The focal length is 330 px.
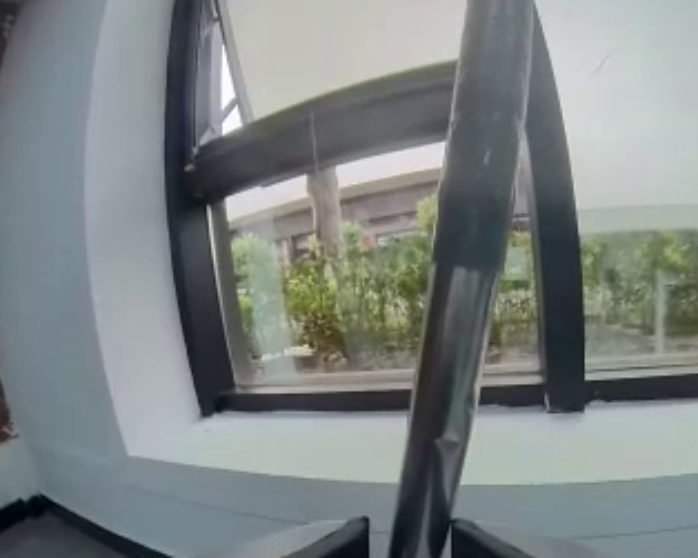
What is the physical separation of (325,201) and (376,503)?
698 mm

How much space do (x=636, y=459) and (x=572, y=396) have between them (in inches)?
8.18

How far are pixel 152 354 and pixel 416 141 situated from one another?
0.80 m

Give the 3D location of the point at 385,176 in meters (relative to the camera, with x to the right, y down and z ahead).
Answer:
(0.082, -0.243, 0.805)

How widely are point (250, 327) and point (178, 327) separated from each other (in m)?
0.20

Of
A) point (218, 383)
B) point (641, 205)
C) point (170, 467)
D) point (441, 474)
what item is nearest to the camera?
point (441, 474)

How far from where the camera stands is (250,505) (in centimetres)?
50.6

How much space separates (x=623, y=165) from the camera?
1.769ft

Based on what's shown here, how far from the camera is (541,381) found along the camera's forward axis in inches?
22.89

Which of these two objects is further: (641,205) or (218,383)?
(218,383)

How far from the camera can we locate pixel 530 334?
0.65 m

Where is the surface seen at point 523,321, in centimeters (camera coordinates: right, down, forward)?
(37.5, 8.0, 66.1)

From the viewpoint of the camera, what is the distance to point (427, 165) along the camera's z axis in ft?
2.50

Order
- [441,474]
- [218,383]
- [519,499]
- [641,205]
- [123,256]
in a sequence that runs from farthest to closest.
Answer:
[218,383] > [123,256] > [641,205] > [519,499] > [441,474]

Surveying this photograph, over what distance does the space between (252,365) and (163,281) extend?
1.118ft

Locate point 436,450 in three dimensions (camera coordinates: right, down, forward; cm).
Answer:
(2.5, 4.9, 8.6)

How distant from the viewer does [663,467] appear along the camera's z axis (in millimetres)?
269

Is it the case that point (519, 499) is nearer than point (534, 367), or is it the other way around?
point (519, 499)

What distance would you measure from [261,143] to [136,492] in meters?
0.89

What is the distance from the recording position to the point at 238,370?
3.237ft

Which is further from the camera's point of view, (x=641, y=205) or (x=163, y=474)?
(x=163, y=474)

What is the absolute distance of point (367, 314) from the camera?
822 millimetres

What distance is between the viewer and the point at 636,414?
42.6 cm
